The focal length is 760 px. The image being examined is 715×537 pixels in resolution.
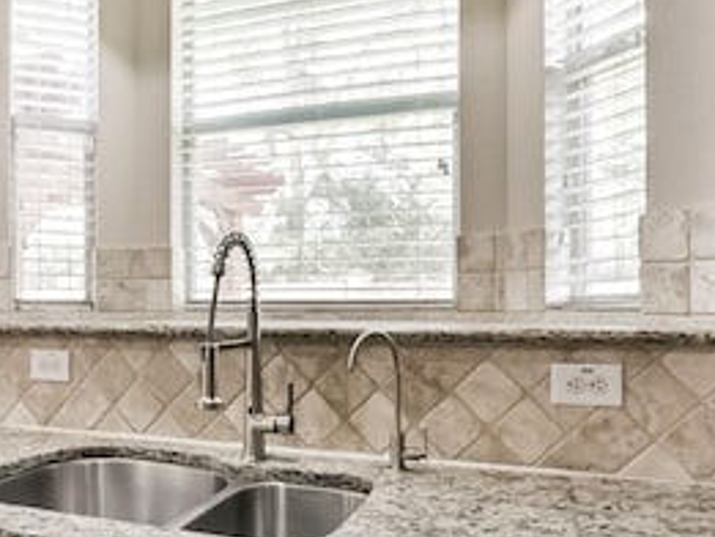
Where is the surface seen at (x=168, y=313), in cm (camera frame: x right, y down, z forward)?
(-59, 14, 225)

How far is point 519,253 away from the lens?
6.51 ft

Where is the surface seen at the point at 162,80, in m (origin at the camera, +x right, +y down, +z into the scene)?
(-0.62, -0.59, 2.34)

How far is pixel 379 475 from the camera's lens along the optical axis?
152cm

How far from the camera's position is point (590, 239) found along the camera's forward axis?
1844 mm

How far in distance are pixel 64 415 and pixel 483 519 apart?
1146mm

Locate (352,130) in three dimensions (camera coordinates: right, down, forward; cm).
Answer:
(-3, -39, 217)

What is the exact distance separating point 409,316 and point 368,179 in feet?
1.32

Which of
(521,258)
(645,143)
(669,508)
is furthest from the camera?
(521,258)

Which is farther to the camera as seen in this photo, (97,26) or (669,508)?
(97,26)

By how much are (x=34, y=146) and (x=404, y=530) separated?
1.69 m

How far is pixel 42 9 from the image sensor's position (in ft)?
7.39

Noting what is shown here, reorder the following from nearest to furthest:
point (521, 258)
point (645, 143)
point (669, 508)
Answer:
point (669, 508) → point (645, 143) → point (521, 258)

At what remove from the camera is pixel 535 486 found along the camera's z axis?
145 centimetres

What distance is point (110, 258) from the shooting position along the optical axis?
231 centimetres

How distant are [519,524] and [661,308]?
1.90ft

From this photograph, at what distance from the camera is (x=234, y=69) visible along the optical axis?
2277mm

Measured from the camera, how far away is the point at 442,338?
1.55 metres

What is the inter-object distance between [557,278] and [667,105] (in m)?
0.50

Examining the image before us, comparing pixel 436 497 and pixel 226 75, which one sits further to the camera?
pixel 226 75

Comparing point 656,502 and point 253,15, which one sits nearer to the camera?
point 656,502

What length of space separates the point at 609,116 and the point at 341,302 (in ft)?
2.70

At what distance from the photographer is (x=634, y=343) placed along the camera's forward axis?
57.5 inches
